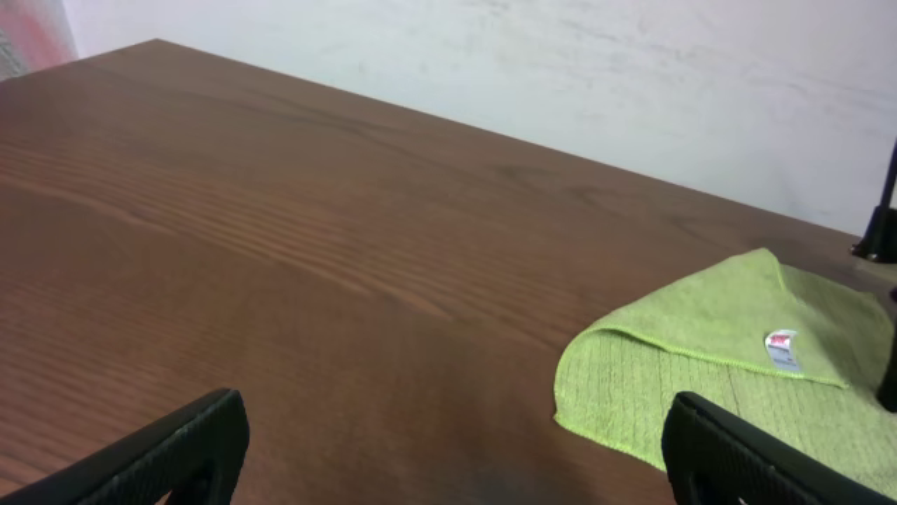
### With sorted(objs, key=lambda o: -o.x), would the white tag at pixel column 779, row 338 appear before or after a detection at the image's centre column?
before

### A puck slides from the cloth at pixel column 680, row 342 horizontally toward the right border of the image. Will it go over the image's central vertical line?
no

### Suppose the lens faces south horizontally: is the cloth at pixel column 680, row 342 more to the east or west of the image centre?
west

